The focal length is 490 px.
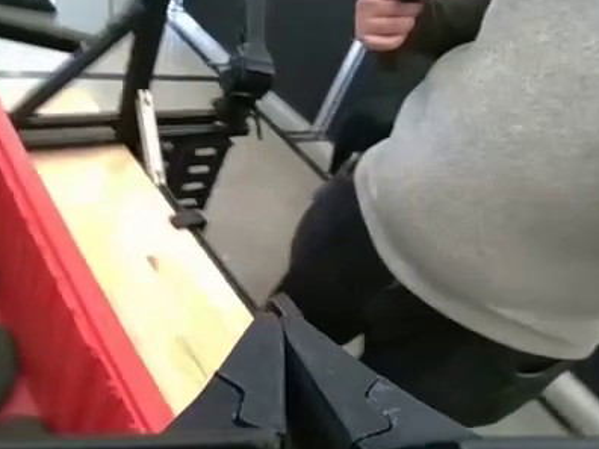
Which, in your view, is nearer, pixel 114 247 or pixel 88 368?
pixel 88 368

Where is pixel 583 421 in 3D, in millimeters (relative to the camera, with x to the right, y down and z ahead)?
(1097, 772, 2026)

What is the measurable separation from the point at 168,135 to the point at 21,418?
617 millimetres

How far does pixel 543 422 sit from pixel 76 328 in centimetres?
209.5

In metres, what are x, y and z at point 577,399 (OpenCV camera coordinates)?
(1.085, 0.697, 2.049)

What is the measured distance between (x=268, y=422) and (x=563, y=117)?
0.552 metres

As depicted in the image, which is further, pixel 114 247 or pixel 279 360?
pixel 114 247

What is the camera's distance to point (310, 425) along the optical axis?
0.080 metres

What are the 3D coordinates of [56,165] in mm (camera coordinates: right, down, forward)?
(-378, -92, 723)

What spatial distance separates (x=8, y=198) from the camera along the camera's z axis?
1.268 feet

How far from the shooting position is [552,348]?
26.11 inches

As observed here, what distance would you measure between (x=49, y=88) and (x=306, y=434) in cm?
77.4

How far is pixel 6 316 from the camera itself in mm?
456

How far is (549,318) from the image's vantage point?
63.8 cm

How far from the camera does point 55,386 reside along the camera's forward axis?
0.373 metres

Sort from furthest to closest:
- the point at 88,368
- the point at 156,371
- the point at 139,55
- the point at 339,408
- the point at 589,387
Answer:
1. the point at 589,387
2. the point at 139,55
3. the point at 156,371
4. the point at 88,368
5. the point at 339,408

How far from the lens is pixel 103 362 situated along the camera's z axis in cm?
29.7

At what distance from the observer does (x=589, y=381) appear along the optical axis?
2.103 metres

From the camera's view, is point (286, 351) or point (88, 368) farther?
point (88, 368)

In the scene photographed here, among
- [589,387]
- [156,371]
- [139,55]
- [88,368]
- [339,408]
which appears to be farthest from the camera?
[589,387]

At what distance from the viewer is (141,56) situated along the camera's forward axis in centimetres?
73.8

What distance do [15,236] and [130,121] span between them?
0.462 m
